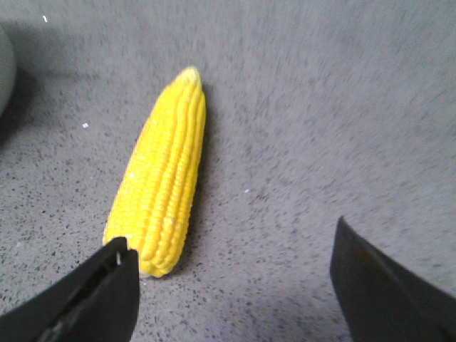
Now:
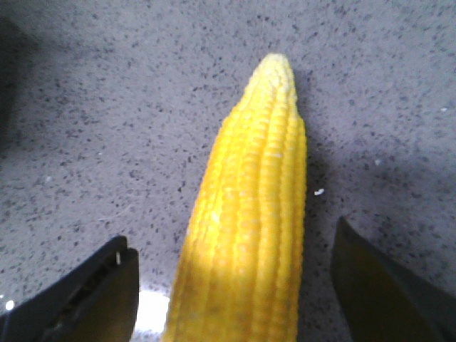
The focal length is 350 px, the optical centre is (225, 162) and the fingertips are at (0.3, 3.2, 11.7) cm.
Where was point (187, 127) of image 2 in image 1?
[142, 111]
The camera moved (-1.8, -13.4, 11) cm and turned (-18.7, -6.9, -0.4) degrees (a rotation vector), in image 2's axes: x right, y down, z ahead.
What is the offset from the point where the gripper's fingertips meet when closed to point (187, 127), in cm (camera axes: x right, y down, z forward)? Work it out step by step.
In image 1: (142, 111)
Lens distortion: small
Without the rotation = (142, 111) rotated by (18.7, 6.9, 0.4) degrees = (180, -14)
Parallax in y = -14 - 127 = -141 px
Pixels from centre = -14 - 162 = -176 px
Depth = (focal length * move down - pixels from centre * move ahead) / parallax = (350 * (-13.4) - (-176) * 11) / (-141) = (-4690 - (-1936)) / (-141) = -2754 / (-141) = 19.5 cm
Right of the camera = (x - centre x) * depth / focal length = (187 - 225) * 19.5 / 350 = -2.1 cm
Down from the camera = (y - centre y) * depth / focal length = (127 - 162) * 19.5 / 350 = -1.9 cm
From the fingertips = (right, down, depth) - fingertips = (-2.1, -1.9, 19.5) - (0.3, 3.2, 11.7) = (-2.4, -5.1, 7.8) cm
Would the fingertips close on that exact spot? no
